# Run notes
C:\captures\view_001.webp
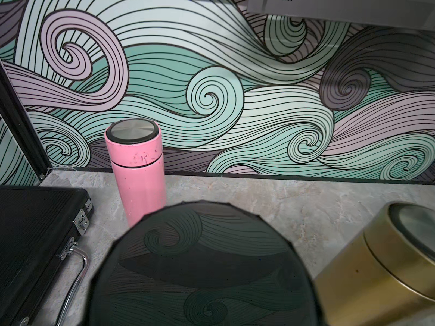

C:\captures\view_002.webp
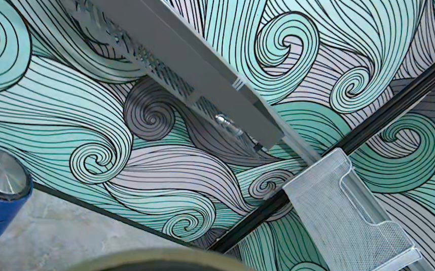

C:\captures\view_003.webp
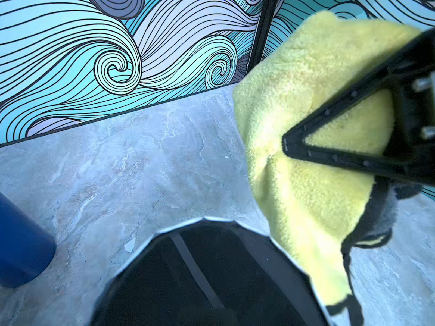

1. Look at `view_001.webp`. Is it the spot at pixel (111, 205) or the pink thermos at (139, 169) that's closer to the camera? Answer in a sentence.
Pretty sure it's the pink thermos at (139, 169).
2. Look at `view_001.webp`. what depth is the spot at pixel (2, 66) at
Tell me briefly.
13.3 inches from the camera.
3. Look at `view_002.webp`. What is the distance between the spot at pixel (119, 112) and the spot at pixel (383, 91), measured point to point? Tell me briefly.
Around 23.5 inches, point to point.
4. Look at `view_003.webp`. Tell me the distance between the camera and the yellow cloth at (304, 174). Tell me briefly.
Around 4.9 inches.
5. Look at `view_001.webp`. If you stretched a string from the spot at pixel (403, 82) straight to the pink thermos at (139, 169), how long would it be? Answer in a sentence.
That's roughly 23.7 inches.
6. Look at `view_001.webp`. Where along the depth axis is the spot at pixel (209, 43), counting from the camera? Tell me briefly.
14.7 inches.
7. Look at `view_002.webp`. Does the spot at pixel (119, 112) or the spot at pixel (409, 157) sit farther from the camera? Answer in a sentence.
The spot at pixel (409, 157), it's more distant.
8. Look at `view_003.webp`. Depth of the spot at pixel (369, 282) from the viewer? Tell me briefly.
Depth: 11.4 inches.
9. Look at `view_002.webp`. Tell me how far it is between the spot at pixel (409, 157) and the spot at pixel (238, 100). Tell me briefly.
Roughly 19.8 inches in a straight line.
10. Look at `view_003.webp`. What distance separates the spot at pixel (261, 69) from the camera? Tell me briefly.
Maybe 5.5 inches.
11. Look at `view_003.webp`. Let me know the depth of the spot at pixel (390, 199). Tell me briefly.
Approximately 4.2 inches.
